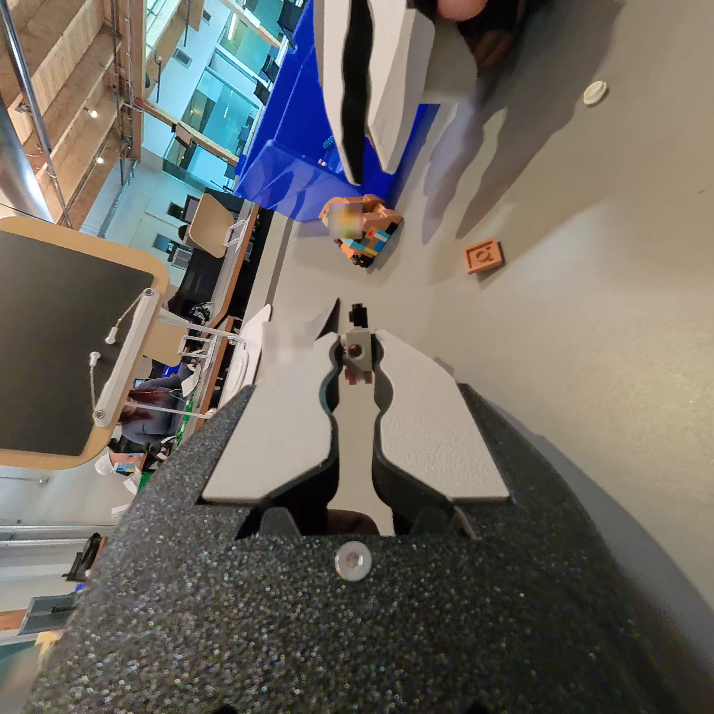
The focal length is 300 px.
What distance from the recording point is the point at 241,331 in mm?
602

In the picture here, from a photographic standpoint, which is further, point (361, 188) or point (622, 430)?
point (361, 188)

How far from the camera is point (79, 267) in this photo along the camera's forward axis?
17.88 inches

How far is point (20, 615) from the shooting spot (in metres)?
4.244

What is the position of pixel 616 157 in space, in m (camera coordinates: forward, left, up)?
(0.119, -0.103, 0.079)

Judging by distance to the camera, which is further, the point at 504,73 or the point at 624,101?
the point at 504,73

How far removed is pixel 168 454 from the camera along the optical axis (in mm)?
1986

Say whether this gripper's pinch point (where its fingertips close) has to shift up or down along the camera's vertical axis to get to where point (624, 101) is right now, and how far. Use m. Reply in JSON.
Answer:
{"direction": "up", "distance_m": 0.095}

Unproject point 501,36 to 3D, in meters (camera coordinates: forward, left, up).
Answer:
(0.171, -0.082, 0.183)

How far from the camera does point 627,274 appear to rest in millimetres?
104

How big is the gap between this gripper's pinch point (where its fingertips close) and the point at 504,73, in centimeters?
19.9

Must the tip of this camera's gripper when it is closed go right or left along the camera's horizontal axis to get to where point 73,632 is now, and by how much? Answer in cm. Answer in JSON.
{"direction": "left", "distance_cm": 4.2}

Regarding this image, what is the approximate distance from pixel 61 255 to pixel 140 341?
0.172 metres

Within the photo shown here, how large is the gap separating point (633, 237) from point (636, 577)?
107 millimetres

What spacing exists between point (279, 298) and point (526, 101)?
0.366 metres

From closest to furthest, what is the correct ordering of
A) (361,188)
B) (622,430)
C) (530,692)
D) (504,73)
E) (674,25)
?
(530,692) < (622,430) < (674,25) < (504,73) < (361,188)

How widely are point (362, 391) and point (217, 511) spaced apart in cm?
15.3

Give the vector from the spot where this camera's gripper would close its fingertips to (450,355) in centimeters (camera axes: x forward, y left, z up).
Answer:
(1.3, -4.9, -0.8)

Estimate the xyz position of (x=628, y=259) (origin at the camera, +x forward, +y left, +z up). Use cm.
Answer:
(10.5, -9.5, 3.4)

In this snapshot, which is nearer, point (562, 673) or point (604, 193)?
point (562, 673)

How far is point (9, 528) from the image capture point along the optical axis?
4.836 metres

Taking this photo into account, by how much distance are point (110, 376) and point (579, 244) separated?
0.551 meters

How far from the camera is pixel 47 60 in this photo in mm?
3774

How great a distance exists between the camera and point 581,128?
134mm

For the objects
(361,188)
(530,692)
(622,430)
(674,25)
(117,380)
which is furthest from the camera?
(117,380)

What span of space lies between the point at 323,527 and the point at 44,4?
697.2cm

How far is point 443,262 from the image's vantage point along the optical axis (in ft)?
0.600
